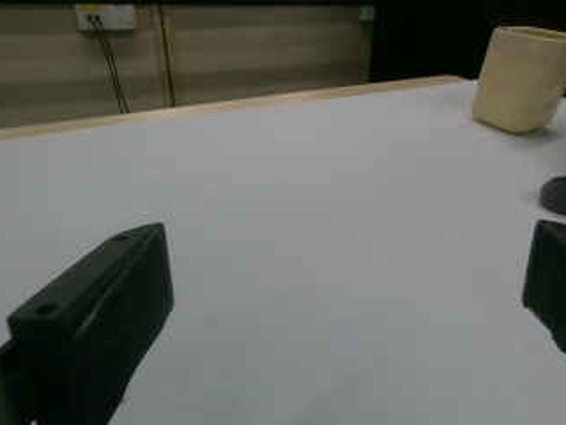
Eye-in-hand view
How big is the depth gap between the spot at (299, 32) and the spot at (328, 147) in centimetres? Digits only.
127.5

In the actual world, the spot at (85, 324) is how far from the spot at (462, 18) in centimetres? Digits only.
133.2

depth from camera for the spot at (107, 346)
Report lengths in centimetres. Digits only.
6.8

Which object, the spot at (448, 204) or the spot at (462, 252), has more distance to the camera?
spot at (448, 204)

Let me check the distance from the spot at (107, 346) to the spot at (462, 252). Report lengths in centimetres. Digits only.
24.8

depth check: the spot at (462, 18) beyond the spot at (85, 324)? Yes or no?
Yes.

